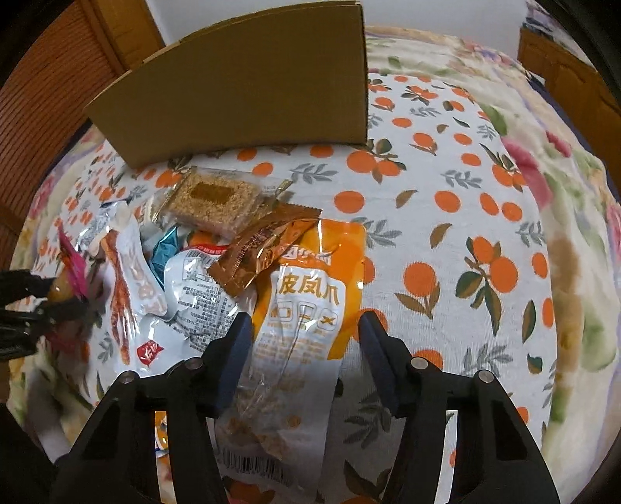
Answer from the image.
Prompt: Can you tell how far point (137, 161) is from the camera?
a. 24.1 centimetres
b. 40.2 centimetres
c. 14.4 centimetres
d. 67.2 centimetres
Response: a.

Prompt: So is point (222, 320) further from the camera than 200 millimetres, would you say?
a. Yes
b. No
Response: b.

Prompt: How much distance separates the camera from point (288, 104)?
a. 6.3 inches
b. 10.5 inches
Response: a.

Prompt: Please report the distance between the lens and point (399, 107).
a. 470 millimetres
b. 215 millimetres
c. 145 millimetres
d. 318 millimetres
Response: b.

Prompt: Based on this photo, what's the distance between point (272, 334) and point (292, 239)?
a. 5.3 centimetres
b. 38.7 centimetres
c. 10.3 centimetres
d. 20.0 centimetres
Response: a.

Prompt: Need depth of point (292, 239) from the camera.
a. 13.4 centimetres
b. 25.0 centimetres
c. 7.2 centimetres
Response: a.

